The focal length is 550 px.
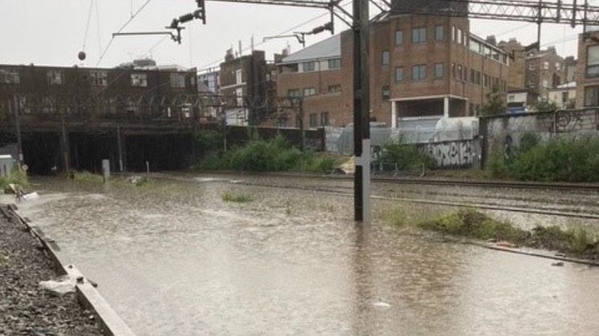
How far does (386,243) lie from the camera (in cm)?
1126

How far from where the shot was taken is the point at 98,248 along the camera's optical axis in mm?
11578

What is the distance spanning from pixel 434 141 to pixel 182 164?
32.7 meters

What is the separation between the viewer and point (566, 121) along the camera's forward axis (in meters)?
28.0

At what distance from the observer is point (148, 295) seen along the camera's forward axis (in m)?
7.71

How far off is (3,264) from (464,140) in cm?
2859

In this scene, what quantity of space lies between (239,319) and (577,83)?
46.7m

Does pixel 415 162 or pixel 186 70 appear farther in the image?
pixel 186 70

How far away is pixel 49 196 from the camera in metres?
25.6

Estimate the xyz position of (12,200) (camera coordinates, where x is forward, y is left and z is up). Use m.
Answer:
(23.53, 12.27, -1.37)

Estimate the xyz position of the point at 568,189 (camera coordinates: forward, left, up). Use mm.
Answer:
(22594, -11025, -890)

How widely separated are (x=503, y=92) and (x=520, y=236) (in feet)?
218

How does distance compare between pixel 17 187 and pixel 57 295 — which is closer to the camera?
pixel 57 295

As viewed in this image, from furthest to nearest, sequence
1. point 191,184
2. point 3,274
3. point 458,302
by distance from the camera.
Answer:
point 191,184
point 3,274
point 458,302

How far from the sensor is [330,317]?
6484 mm

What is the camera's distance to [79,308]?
6836mm

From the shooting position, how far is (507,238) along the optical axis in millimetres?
11172

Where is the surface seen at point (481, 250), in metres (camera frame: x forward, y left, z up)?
(10.21, -3.37, -1.53)

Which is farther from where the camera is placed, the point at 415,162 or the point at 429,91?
the point at 429,91

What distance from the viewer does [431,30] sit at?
5503 centimetres

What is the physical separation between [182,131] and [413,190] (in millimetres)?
36587

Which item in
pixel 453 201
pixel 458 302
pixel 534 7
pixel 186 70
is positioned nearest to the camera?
pixel 458 302

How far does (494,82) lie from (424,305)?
6823 cm
